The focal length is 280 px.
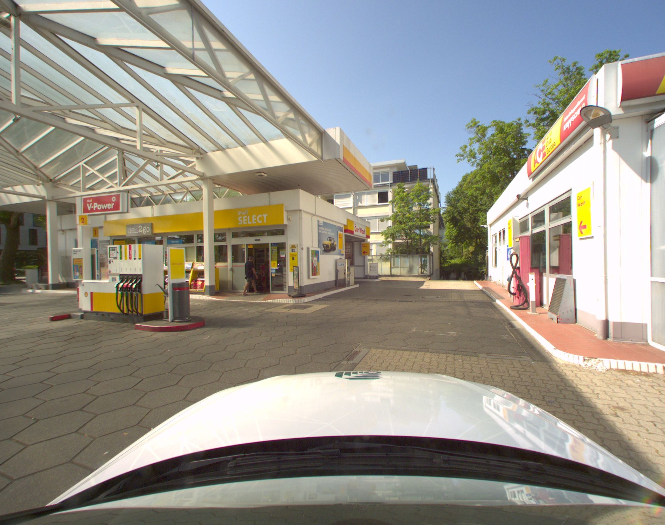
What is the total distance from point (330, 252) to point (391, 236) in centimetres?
1236

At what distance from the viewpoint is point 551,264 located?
817 centimetres

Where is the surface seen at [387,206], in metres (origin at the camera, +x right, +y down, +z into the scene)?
(5.75, -5.63, 28.44)

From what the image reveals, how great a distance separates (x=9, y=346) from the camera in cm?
563

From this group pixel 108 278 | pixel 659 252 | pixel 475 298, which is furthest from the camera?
pixel 475 298

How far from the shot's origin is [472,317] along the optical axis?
6.73 m

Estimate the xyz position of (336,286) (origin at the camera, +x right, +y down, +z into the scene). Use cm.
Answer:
(24, 123, 1430)

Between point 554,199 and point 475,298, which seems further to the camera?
point 475,298

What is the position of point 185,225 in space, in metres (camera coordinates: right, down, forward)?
(-6.75, -1.68, 13.63)

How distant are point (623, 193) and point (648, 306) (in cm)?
179

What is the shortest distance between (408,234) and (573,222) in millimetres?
18769

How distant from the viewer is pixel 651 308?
13.1ft

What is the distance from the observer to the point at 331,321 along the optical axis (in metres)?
7.03

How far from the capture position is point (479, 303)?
9.08m

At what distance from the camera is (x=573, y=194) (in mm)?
5482

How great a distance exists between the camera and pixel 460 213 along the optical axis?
35.7m

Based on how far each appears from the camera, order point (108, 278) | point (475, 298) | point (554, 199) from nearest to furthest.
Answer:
point (554, 199) < point (108, 278) < point (475, 298)

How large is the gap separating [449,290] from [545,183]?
7.04m

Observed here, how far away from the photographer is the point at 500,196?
504 inches

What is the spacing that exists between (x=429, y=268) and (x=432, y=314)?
17735 millimetres

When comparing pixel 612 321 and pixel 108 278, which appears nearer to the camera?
pixel 612 321

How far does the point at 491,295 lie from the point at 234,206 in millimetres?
11195

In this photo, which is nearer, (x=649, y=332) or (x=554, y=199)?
(x=649, y=332)
